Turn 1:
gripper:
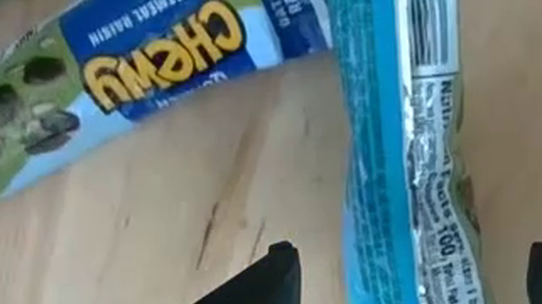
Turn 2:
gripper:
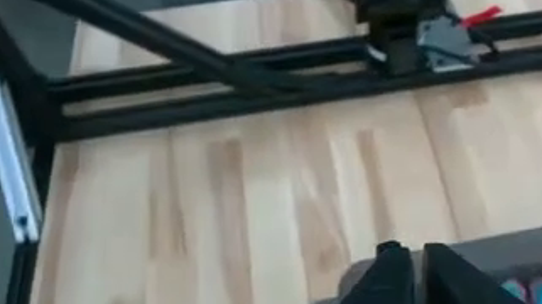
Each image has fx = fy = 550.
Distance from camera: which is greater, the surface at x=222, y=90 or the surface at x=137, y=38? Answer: That's the surface at x=222, y=90.
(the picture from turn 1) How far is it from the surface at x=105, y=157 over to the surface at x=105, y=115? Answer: They're about 2.2 centimeters apart.
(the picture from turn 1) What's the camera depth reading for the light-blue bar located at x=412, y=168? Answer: That's 10.8 centimeters.
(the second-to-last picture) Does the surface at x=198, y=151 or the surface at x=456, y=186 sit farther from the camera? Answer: The surface at x=198, y=151 is more distant.
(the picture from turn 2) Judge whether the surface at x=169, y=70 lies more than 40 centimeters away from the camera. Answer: Yes.
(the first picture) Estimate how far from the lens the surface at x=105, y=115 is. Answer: Approximately 12.5 centimeters.
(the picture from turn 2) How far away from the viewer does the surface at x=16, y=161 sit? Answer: Its depth is about 53.4 centimeters.
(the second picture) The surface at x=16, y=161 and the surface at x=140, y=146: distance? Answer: That's roughly 10.9 centimeters.
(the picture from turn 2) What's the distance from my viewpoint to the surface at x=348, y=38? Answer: Roughly 61.0 centimeters from the viewpoint.
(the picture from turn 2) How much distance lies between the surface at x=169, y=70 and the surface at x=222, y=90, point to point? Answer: Around 5.8 centimeters.
